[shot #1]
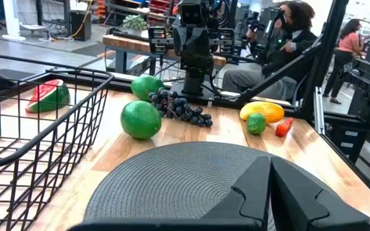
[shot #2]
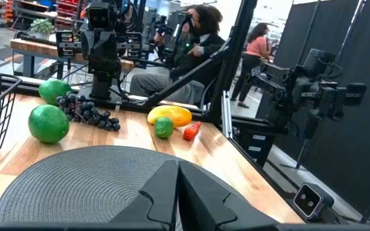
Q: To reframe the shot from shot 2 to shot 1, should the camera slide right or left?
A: Left
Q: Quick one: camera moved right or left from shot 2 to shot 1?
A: Left
